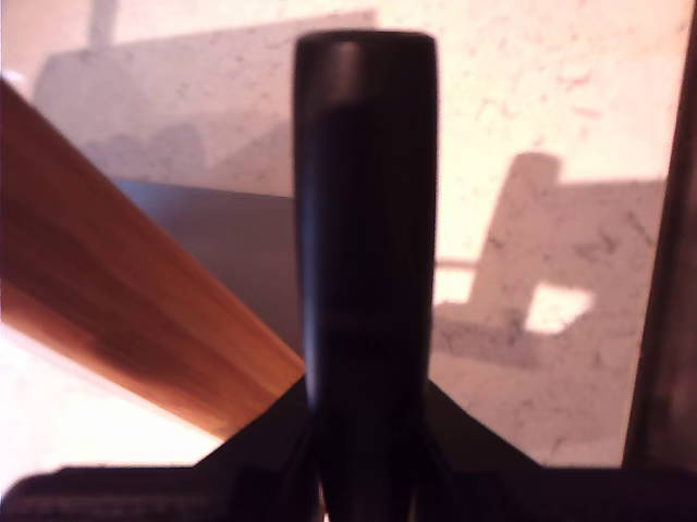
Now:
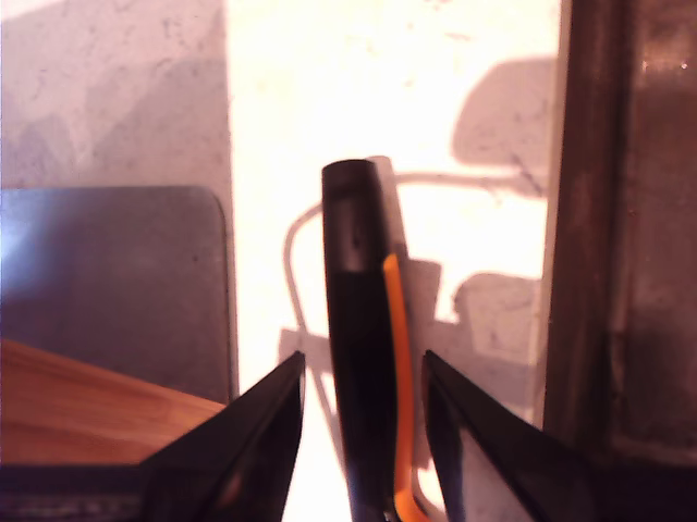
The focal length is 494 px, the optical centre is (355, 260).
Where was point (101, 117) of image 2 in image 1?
[238, 133]
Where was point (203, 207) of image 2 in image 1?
hidden
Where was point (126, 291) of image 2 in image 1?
[241, 283]
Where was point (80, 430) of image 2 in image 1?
[254, 375]
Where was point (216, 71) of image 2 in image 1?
hidden
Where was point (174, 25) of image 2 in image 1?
hidden
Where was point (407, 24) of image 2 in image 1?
[541, 96]
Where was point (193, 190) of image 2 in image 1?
hidden
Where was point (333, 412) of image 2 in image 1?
hidden
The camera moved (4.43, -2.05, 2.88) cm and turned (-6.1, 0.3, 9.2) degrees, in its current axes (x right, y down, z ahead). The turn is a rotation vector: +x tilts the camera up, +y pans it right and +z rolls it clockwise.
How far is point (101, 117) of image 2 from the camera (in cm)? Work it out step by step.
Match in image 1: (238, 133)
Lens distortion: small
With the camera's turn undone = (238, 133) rotated by (6.1, -0.3, -9.2) degrees = (208, 97)
Disparity in x = 208 − 101 = 107 px
Pixels from centre = 208 − 355 = -147 px
Depth = (focal length × move right − pixels from centre × move ahead) / disparity = (494 × 4.43 − (-147) × 2.88) / 107 = (2188.42 − (-423.36)) / 107 = 2611.78 / 107 = 24.4 cm
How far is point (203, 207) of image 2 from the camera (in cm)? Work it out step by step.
Match in image 1: hidden, so can't triangulate
Estimated depth ≈ 20.7 cm
